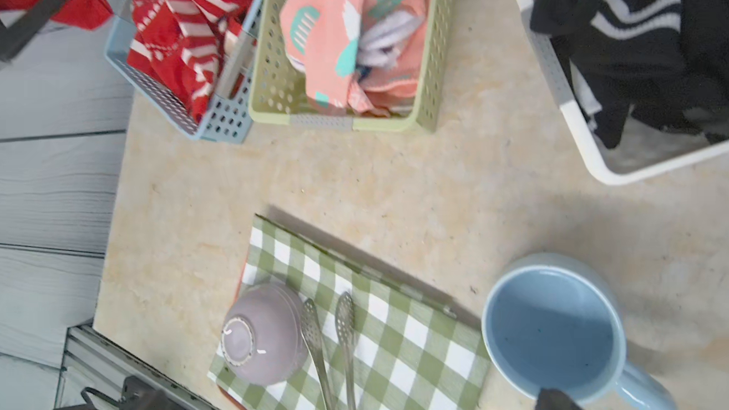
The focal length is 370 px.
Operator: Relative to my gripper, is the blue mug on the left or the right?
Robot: I'm going with right.
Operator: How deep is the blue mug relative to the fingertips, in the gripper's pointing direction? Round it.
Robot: Still 17cm.
